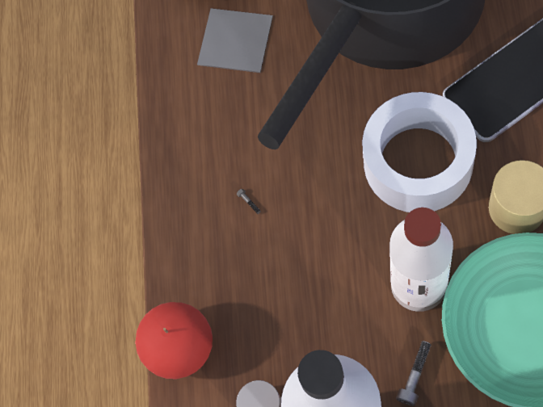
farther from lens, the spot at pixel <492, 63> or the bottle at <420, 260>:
the spot at pixel <492, 63>
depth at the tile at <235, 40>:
113cm
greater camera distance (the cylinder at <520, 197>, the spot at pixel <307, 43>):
the spot at pixel <307, 43>
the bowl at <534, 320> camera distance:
98cm
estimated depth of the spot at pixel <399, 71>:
110cm
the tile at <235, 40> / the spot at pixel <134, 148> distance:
87cm
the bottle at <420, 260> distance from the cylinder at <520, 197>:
16cm
